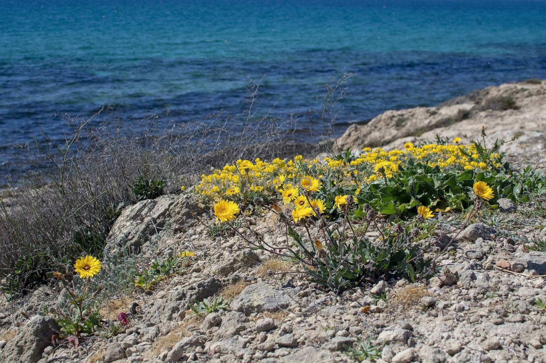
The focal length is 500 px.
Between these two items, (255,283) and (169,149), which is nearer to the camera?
(255,283)

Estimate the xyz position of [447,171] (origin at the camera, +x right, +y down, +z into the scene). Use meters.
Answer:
(1.70, -0.10, 4.85)

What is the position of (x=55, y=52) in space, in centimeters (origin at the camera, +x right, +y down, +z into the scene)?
(-1036, -615, 2366)

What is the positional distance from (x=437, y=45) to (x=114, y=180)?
30855 millimetres

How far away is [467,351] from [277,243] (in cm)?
178

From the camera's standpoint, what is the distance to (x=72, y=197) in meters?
5.20

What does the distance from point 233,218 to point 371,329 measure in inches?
42.1

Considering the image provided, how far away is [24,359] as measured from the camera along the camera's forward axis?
3.32 m

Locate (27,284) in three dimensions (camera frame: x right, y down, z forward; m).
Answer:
(-2.43, 1.01, 4.91)

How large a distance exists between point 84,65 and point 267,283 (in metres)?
19.8

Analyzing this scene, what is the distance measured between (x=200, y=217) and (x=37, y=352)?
1.84m

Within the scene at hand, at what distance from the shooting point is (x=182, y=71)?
20.4 metres

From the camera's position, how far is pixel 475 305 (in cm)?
288

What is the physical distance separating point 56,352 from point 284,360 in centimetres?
167

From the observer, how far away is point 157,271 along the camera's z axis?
4.02 metres

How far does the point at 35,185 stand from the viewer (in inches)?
223

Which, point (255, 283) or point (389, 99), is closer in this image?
point (255, 283)

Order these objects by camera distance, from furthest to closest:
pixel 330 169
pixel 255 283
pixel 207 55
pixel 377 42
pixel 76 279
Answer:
pixel 377 42, pixel 207 55, pixel 330 169, pixel 76 279, pixel 255 283

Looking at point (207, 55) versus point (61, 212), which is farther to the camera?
point (207, 55)

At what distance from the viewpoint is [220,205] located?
123 inches

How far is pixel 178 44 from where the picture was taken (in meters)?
28.9

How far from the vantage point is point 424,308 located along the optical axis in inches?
114

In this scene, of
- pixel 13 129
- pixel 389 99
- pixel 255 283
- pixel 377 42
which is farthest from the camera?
pixel 377 42
